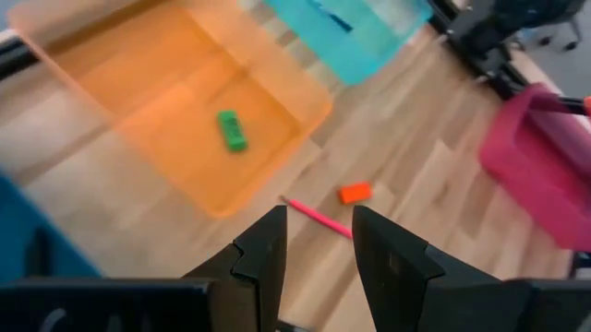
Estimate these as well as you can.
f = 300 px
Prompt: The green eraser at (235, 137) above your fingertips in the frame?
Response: yes

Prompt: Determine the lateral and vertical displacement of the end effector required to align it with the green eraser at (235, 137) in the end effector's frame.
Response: left 8.4 cm, down 2.9 cm

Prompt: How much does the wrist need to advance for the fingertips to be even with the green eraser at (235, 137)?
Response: about 24.2 cm

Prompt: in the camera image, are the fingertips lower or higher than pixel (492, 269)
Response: higher

